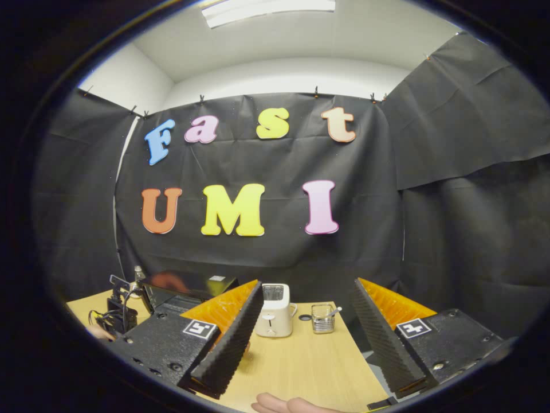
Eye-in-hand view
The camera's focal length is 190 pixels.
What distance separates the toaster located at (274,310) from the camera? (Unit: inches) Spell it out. nineteen inches
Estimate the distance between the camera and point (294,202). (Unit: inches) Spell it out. thirty-seven inches
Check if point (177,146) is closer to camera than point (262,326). no
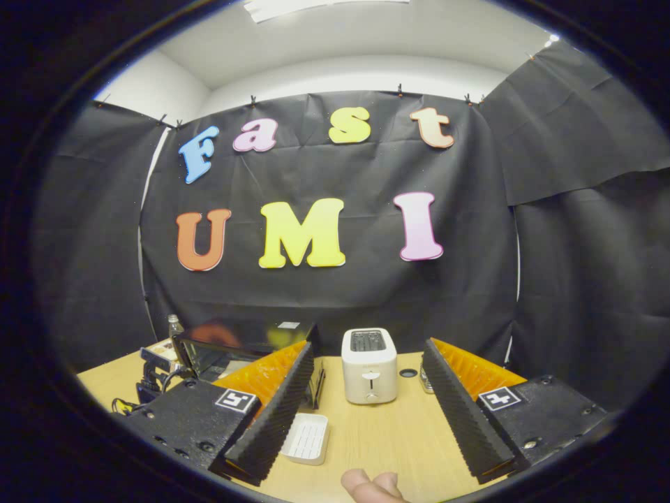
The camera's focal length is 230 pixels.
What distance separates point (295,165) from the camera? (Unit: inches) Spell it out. thirty-seven inches
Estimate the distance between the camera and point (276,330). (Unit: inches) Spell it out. twenty-two inches
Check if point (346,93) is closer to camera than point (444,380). no
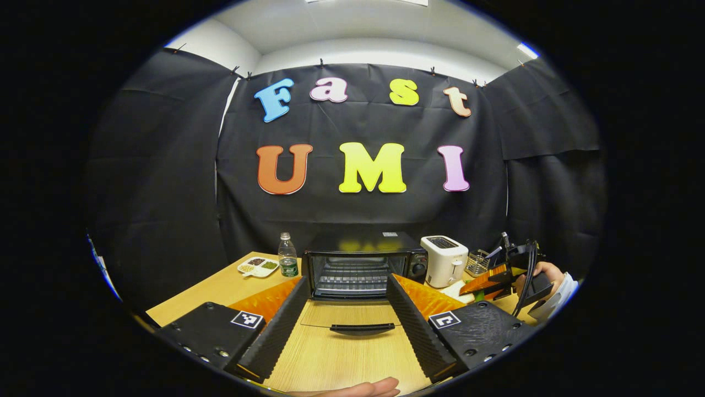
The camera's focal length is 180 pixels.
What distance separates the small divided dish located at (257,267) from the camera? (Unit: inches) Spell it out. twenty-four inches
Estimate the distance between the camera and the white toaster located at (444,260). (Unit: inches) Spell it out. eighteen inches
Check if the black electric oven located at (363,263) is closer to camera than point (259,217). yes
